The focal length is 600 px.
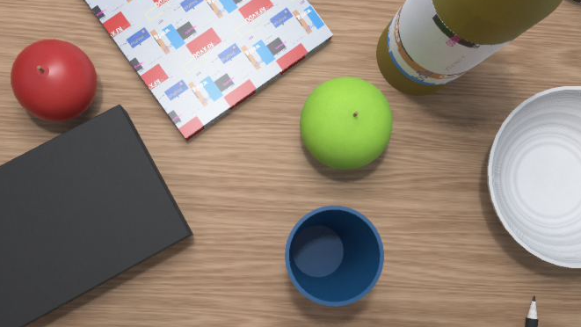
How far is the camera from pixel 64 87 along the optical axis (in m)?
0.461

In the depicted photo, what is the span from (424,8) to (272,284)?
0.258 m

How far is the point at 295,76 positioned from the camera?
21.19 inches

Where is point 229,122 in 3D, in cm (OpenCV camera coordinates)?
(-5.4, -3.6, 52.8)

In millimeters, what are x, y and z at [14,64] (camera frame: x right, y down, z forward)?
(-217, -78, 466)

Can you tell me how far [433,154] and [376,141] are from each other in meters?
0.091

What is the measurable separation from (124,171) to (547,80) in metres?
0.390

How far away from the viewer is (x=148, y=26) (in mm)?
514

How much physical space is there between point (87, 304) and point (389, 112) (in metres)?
0.300

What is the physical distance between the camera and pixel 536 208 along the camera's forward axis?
0.541 meters

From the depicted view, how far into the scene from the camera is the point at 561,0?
14.32 inches

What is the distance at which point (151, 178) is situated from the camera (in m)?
0.482

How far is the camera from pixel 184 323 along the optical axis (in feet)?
1.657

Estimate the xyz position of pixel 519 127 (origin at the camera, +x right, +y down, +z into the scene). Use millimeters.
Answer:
(202, -32, 534)

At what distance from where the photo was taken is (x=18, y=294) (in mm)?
462

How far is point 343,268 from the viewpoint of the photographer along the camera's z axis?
1.657 ft
